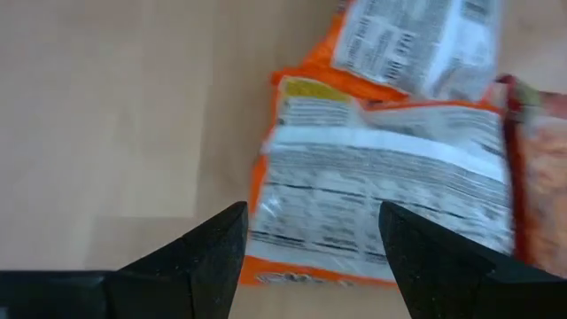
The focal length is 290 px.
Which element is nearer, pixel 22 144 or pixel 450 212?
pixel 450 212

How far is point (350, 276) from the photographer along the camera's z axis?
0.109 m

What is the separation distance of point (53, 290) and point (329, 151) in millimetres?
99

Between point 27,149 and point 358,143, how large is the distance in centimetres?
16.6

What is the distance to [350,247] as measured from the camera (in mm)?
110

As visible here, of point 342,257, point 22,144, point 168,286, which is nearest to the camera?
point 168,286

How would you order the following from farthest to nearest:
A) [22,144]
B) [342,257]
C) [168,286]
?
[22,144]
[342,257]
[168,286]

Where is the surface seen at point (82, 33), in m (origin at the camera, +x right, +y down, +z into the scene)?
(-0.124, -0.079, 0.174)

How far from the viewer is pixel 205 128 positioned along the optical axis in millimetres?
164

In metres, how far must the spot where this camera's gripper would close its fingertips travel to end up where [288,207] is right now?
0.011

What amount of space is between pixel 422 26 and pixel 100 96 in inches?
7.28

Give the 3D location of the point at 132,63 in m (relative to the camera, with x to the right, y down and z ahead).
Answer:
(-0.093, -0.060, 0.171)

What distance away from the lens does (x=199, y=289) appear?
6.3 centimetres

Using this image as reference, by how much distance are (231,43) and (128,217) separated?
0.121 m

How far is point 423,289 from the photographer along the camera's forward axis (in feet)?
0.255

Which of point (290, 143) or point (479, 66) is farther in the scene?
point (479, 66)

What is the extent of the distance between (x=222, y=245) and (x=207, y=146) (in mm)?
94

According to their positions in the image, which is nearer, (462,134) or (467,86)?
(462,134)

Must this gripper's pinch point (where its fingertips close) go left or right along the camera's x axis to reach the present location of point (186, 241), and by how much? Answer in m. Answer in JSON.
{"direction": "left", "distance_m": 0.035}

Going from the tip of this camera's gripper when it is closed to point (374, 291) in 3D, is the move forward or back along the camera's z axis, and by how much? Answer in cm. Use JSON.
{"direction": "forward", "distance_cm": 3.9}

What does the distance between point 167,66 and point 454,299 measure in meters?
0.179

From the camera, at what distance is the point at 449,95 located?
158 millimetres

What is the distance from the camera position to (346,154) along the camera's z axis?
11.9cm

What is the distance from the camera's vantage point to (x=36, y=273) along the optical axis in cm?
3.6

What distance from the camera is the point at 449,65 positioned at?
0.158m

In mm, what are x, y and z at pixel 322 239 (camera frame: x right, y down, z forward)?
(14, 30, 111)

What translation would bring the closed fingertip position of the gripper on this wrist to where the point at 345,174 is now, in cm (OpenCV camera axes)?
(1.4, -1.4, 0.7)
